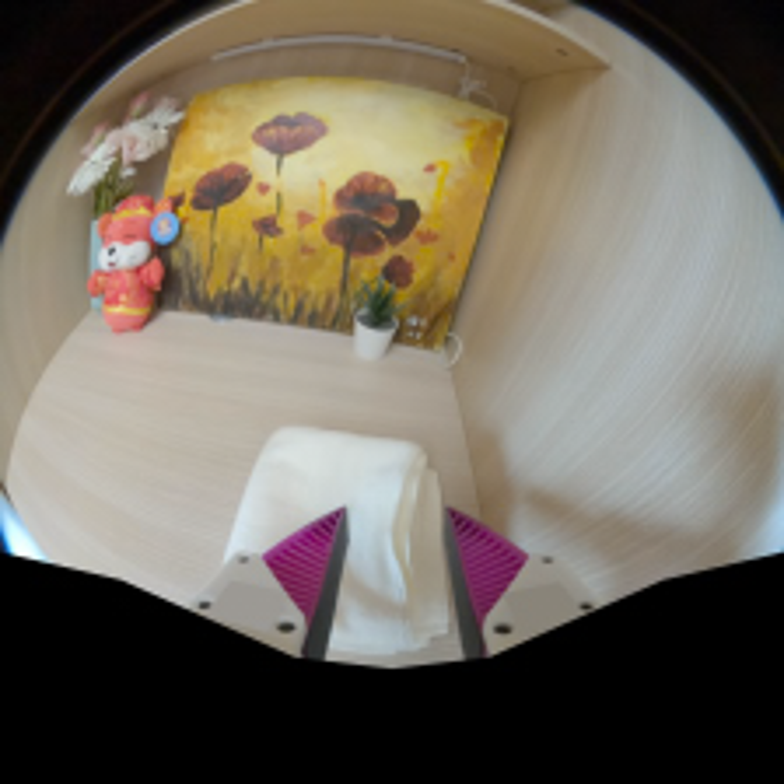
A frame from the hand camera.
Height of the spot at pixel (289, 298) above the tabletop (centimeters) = 4.8
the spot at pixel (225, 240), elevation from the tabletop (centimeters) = 12.6
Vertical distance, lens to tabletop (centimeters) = 27.4
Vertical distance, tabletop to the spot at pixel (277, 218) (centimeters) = 16.1
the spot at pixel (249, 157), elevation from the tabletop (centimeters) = 25.2
